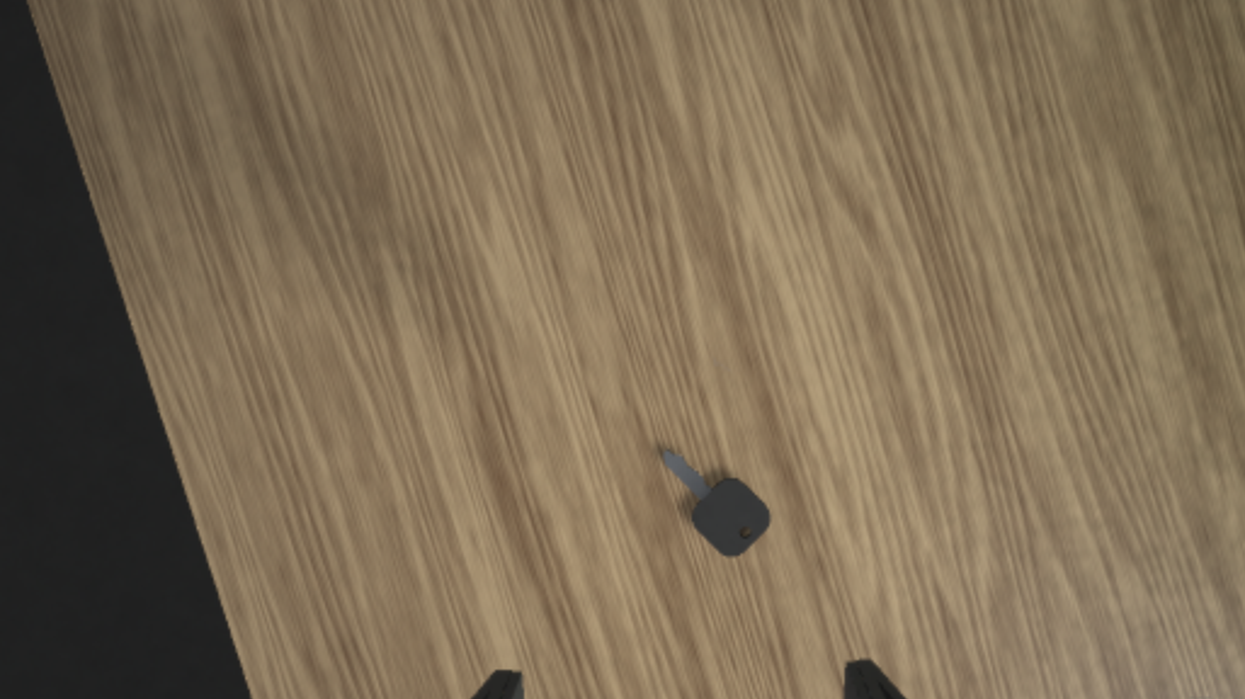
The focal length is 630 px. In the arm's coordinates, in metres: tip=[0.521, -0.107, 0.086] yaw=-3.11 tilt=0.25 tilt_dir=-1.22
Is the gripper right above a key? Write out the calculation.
Key: pixel (722, 508)
Going straight down, the gripper lands at: (702, 565)
Offset right in the picture: about 0.007 m
Offset up in the picture: about 0.020 m
Picture right, in the arm's axes = (cos(yaw), sin(yaw)) = (cos(-3.11), sin(-3.11)) = (-1.000, -0.032)
Picture up, in the arm's axes = (-sin(yaw), cos(yaw)) = (0.032, -1.000)
Move = offset right * picture right + offset up * picture up = 0.007 * (-1.000, -0.032) + 0.020 * (0.032, -1.000) = (-0.006, -0.020) m
New position = tip + move = (0.521, -0.107) + (-0.006, -0.020) = (0.515, -0.127) m
Distance to move = sqrt((-0.006)^2 + (-0.020)^2) = 0.021 m
Lined up (within 0.02 m)? 0.021 >= 0.02, so no
